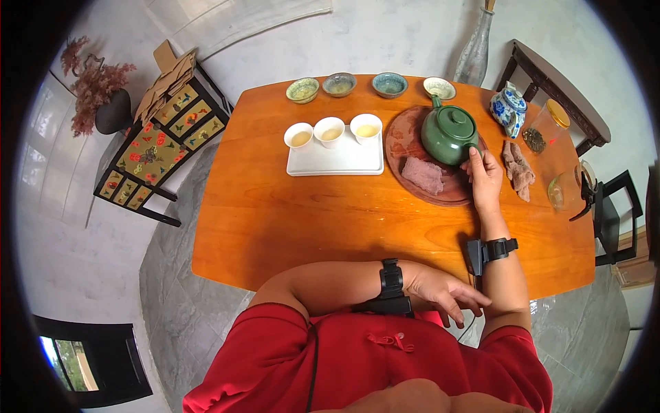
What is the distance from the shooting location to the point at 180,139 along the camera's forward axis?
79.5 cm

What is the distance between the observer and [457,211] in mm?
379

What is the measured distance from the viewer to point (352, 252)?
1.282 ft

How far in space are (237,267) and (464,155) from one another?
520 millimetres

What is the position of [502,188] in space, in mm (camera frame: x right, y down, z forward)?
(370, -57, 374)

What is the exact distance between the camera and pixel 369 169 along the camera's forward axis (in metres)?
0.422

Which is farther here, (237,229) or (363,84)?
(363,84)

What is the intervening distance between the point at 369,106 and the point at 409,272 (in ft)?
1.310

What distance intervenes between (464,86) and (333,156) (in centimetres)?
45.3

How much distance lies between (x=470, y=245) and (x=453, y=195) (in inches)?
4.20

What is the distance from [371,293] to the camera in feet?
1.042

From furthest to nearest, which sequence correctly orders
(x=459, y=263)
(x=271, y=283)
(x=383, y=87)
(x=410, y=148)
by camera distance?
(x=383, y=87), (x=410, y=148), (x=459, y=263), (x=271, y=283)

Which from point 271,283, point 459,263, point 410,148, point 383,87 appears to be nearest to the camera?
point 271,283

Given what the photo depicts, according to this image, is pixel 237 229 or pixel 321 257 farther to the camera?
pixel 237 229

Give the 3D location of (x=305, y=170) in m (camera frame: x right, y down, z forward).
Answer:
(-0.073, -0.092, 0.441)

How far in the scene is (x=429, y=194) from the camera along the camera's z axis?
37.6 cm

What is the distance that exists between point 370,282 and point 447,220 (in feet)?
0.658

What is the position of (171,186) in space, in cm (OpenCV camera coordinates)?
(-148.8, -23.6, 142.4)

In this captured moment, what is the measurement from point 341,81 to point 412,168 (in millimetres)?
321

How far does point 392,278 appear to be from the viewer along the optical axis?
30.7 centimetres

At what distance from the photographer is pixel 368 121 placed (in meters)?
0.394

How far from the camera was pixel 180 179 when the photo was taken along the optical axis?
1442mm

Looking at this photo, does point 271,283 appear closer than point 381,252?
Yes
